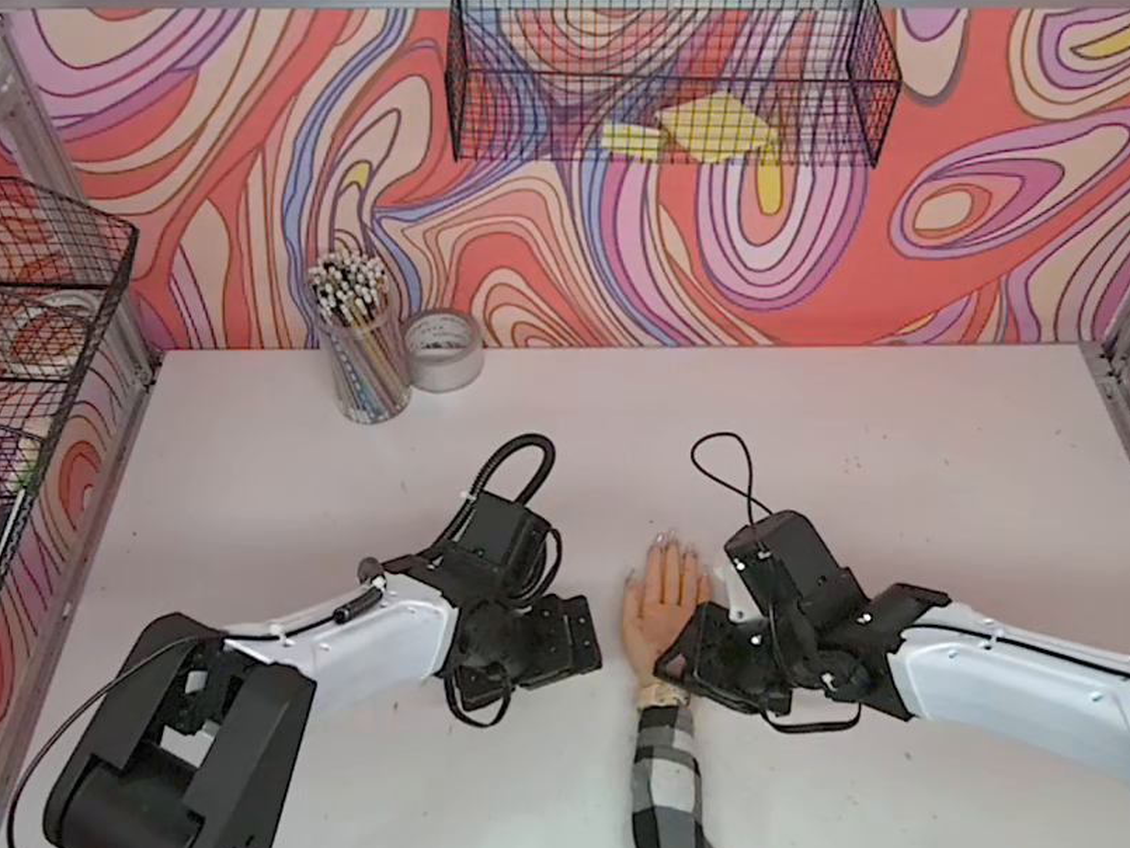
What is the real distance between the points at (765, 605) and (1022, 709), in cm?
20.6
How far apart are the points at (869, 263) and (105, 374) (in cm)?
89.4
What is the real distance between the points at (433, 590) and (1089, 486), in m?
0.77
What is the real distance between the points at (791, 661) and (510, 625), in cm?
22.6
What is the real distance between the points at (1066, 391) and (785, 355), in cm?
32.7
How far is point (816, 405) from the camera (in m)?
1.21
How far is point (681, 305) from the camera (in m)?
1.23
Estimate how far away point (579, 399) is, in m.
1.22
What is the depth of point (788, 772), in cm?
90.9
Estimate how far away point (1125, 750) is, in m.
0.50
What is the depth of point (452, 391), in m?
1.20
